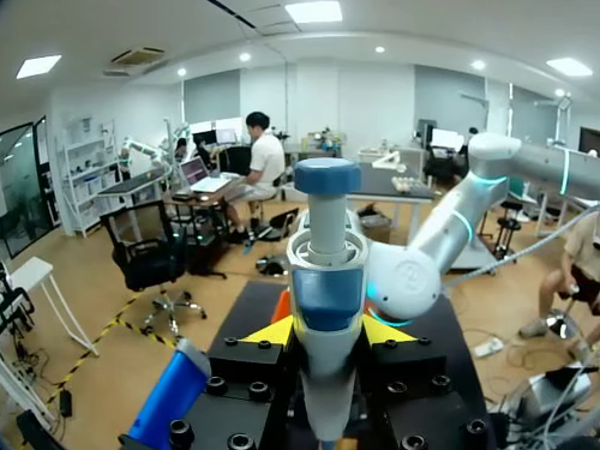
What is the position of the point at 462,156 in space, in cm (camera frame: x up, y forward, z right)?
(126.1, 385.1, 294.2)

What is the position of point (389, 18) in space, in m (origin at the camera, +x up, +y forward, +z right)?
(2.548, 2.218, 1.018)

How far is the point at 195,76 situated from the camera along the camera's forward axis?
4838 mm

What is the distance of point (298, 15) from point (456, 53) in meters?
2.614

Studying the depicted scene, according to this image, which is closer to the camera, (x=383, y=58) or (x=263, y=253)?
(x=263, y=253)

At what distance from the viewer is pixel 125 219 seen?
1.212 meters

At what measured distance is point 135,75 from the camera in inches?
131.58

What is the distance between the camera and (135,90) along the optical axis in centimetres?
389.8

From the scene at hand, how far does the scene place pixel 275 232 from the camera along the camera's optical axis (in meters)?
2.112

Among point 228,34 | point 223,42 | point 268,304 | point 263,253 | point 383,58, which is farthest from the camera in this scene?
point 383,58

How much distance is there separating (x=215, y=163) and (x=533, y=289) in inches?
211.60

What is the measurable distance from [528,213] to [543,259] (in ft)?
5.712

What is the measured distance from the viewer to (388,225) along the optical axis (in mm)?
2306

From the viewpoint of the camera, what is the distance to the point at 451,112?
4300 millimetres

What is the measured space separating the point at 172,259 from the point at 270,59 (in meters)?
4.419

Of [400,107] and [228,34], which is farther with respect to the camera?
[400,107]

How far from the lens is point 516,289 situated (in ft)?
5.348

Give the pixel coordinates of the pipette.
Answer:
(327, 271)
